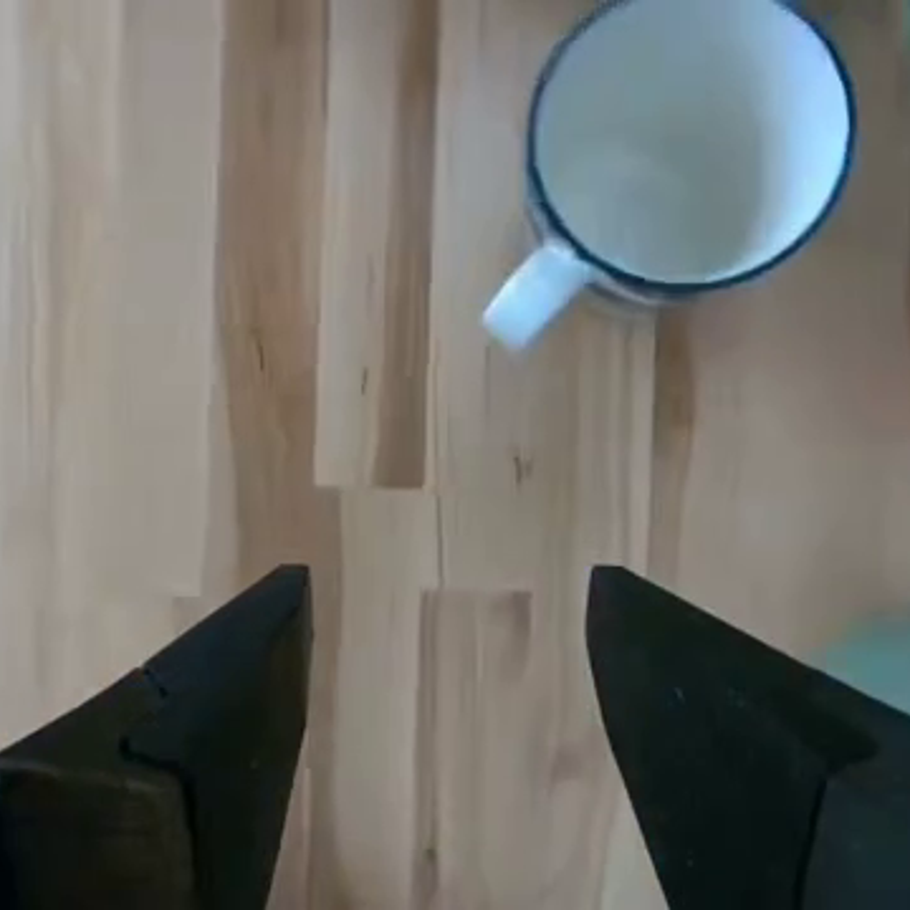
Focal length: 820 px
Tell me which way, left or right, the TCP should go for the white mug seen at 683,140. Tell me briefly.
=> Looks like right.
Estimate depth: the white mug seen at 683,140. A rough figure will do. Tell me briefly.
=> 223mm, roughly.
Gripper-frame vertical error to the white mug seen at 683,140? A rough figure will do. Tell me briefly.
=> A correction of 62mm up.
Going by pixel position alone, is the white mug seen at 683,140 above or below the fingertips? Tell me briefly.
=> In the image, the white mug seen at 683,140 is above the fingertips.
